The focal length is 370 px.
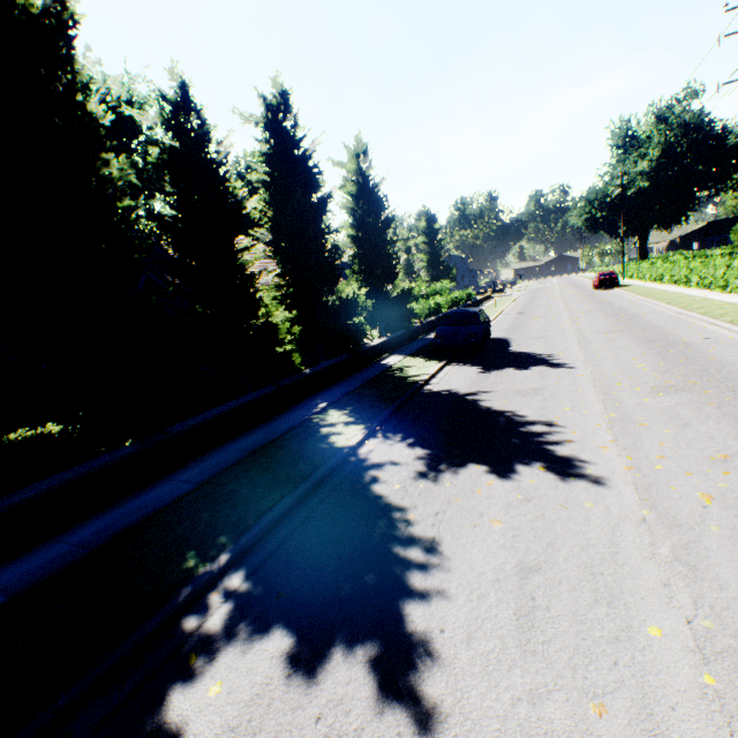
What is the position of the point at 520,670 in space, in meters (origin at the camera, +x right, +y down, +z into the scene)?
(1.13, 2.24, 2.74)

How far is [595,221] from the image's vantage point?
62.7 meters

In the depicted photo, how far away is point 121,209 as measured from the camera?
22.9ft

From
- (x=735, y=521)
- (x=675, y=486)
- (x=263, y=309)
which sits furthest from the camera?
(x=263, y=309)

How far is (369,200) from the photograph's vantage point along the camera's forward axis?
19.1 meters

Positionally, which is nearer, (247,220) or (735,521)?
(735,521)

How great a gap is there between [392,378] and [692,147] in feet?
223

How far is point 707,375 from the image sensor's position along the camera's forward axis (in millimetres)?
8258

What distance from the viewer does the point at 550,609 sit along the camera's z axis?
10.5 feet

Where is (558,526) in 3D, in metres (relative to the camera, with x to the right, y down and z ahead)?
(2.15, 1.79, 4.19)

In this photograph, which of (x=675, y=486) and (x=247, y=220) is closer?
(x=675, y=486)

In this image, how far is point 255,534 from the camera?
4.79 m

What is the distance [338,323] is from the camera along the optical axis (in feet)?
48.3

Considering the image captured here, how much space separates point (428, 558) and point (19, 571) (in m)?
5.27

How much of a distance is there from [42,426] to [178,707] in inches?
277

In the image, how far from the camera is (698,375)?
8344 mm

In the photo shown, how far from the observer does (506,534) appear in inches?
165

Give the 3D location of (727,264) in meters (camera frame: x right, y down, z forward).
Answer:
(18.95, -5.52, 19.53)

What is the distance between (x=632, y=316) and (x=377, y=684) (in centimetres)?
2016

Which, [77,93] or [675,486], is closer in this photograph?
[675,486]

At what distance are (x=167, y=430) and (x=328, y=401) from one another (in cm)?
427

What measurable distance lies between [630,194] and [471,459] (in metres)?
66.5

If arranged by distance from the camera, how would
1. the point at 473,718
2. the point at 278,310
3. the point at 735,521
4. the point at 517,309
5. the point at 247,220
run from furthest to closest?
the point at 247,220 > the point at 517,309 > the point at 278,310 > the point at 735,521 > the point at 473,718
